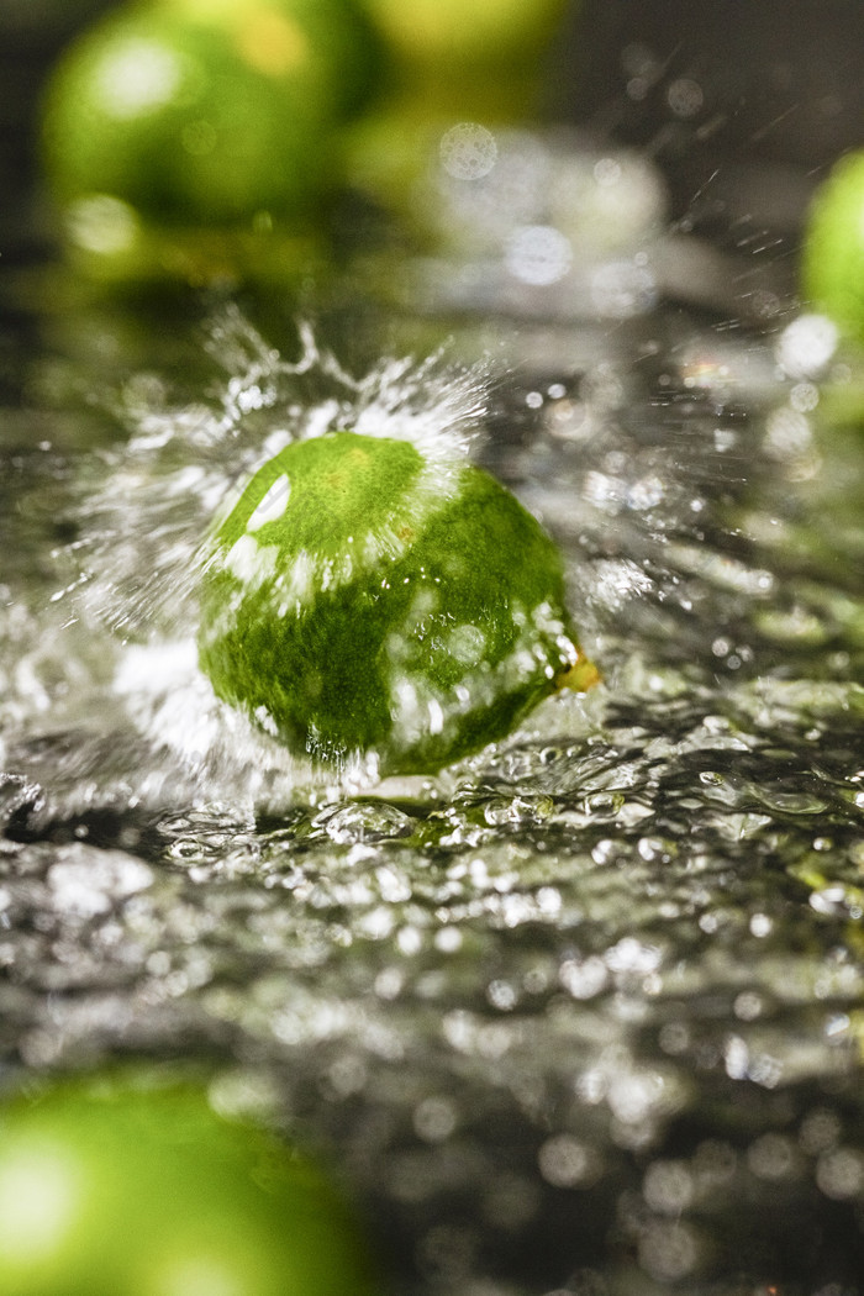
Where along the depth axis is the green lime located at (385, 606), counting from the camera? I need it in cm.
Looks like 23.6 cm.
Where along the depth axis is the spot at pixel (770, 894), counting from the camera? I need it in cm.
Looks like 23.5 cm.
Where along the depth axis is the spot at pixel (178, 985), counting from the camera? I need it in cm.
Looks like 22.3 cm.
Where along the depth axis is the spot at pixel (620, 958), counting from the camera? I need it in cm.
Looks like 22.8 cm.
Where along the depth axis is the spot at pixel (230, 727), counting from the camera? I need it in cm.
Looks like 25.3 cm.
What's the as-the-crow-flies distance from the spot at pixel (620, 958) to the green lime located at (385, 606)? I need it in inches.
Approximately 2.2 in.
